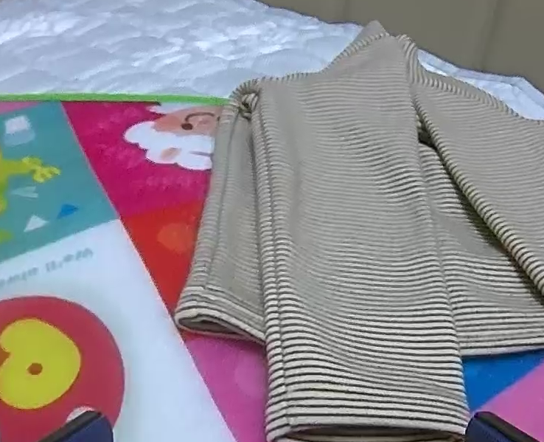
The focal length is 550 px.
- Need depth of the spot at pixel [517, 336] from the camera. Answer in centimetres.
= 26.8
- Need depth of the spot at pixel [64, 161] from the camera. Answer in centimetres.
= 38.6
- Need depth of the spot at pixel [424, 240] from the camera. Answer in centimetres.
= 31.4
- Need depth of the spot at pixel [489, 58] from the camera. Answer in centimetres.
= 57.5
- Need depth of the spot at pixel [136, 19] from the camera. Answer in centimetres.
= 65.4
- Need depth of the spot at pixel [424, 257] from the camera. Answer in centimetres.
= 30.4
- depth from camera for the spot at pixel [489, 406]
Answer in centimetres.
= 23.9
